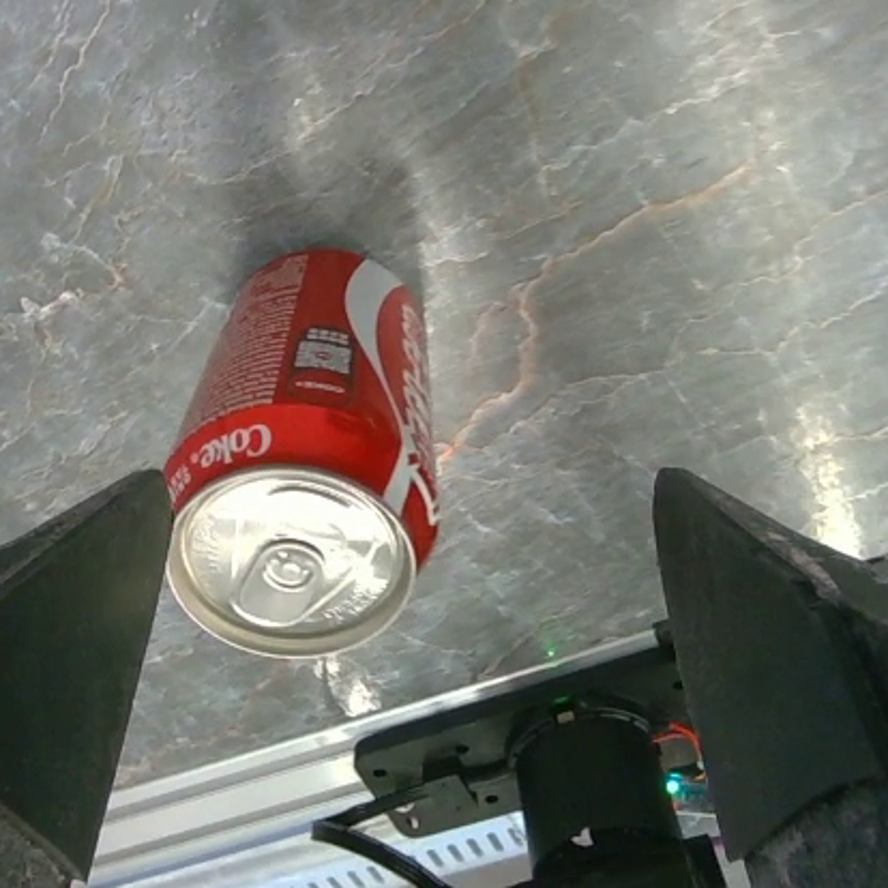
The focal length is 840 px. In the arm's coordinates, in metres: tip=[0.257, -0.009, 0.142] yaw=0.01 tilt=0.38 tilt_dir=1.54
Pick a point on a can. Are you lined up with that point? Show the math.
Can: pixel (301, 470)
Spot straight below the gripper: (404, 236)
Error right in the image: about -0.021 m
Error up in the image: about -0.008 m
Image right, in the arm's axes = (cos(yaw), sin(yaw)) = (cos(0.01), sin(0.01)) = (1.000, 0.010)
Image up, in the arm's axes = (-sin(yaw), cos(yaw)) = (-0.010, 1.000)
Move = error right * image right + error up * image up = -0.021 * (1.000, 0.010) + (-0.008) * (-0.010, 1.000) = (-0.021, -0.008) m
Goal = tip + move = (0.257, -0.009) + (-0.021, -0.008) = (0.236, -0.017) m
Distance to move = sqrt((-0.021)^2 + (-0.008)^2) = 0.022 m
Lined up (within 0.02 m)? 0.022 >= 0.02, so no
